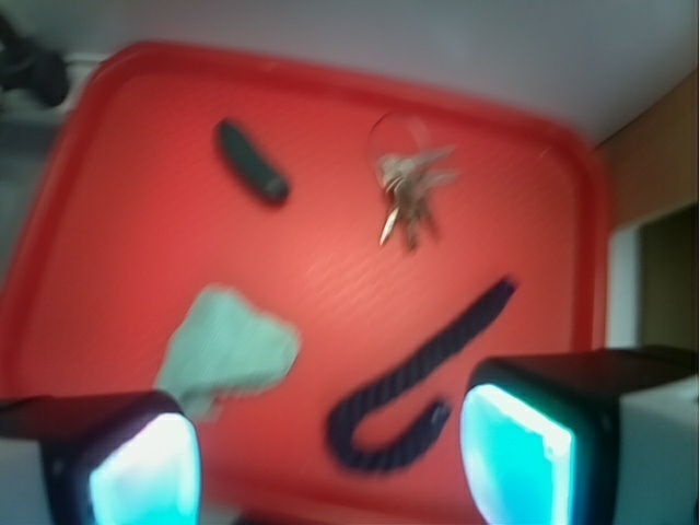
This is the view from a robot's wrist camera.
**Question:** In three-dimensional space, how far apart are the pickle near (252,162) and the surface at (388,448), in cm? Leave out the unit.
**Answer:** 23.0

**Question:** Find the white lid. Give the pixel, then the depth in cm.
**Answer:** Can't see any white lid

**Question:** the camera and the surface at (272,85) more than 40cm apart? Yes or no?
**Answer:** No

